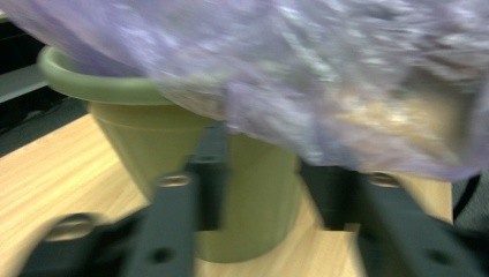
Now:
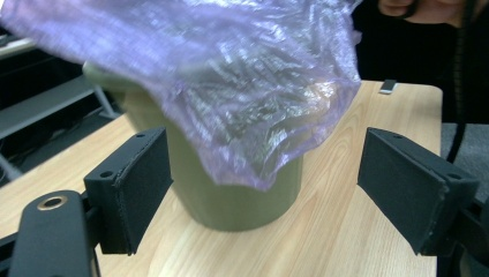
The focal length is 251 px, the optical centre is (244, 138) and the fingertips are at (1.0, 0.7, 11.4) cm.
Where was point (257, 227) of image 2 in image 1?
[248, 260]
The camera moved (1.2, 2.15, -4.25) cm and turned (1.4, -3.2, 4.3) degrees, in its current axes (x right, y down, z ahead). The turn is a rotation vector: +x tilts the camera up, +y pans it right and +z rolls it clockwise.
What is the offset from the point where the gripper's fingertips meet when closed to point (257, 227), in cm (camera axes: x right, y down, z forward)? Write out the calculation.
Same point in image 1: (248, 260)
Lens distortion: small
With the camera's turn undone = (248, 260) rotated by (-1.4, 3.2, -4.3) degrees = (272, 267)
Shift in y = 267 - 227 = 40 px
Pixels from centre = 267 - 138 = 129 px
Depth = (focal length · move down - pixels from centre · move ahead) / shift = (251 · 2.15 - 129 · (-4.25)) / 40 = (539.65 - (-548.25)) / 40 = 1087.9 / 40 = 27.2 cm
Right of the camera = (x - centre x) · depth / focal length = (257 - 244) · 27.2 / 251 = 1.4 cm
Down from the camera = (y - centre y) · depth / focal length = (227 - 138) · 27.2 / 251 = 9.6 cm
From the fingertips = (right, down, depth) - fingertips = (1.4, 9.6, 27.2) - (1.0, 0.7, 11.4) = (0.4, 8.9, 15.8) cm
Would closing now pinch that exact spot? no
